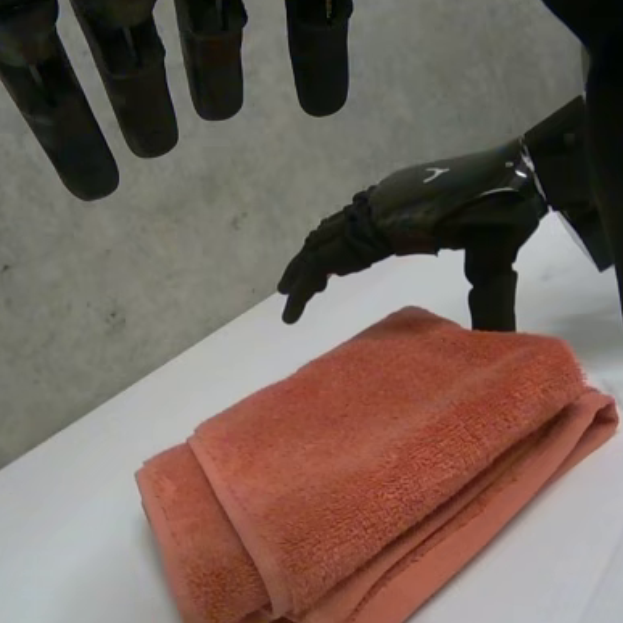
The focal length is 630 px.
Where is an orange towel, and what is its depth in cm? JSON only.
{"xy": [325, 503], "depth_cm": 26.5}
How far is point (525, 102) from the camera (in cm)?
136.1
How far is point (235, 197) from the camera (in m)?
0.803
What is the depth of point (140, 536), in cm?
39.7
